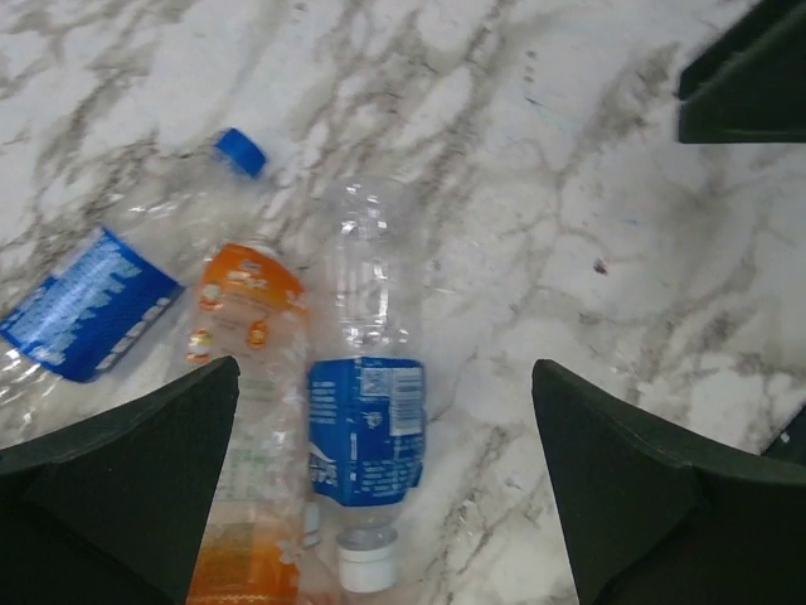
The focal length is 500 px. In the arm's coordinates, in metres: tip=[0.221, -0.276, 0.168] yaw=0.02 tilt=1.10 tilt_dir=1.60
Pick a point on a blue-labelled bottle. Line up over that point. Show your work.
Blue-labelled bottle: at (368, 372)
Spot straight below the gripper: (399, 390)
Gap right in the picture ≈ -0.015 m
Gap up in the picture ≈ 0.008 m
Picture right, in the arm's axes = (cos(yaw), sin(yaw)) = (cos(0.02), sin(0.02)) = (1.000, 0.020)
Picture up, in the arm's axes = (-sin(yaw), cos(yaw)) = (-0.020, 1.000)
Move = gap right · picture right + gap up · picture up = -0.015 · (1.000, 0.020) + 0.008 · (-0.020, 1.000) = (-0.015, 0.008) m
Target = tip + move = (0.221, -0.276) + (-0.015, 0.008) = (0.206, -0.268) m
Distance to move = √((-0.015)² + 0.008²) = 0.017 m
Already lined up (within 0.02 m)? 0.017 < 0.02, so yes
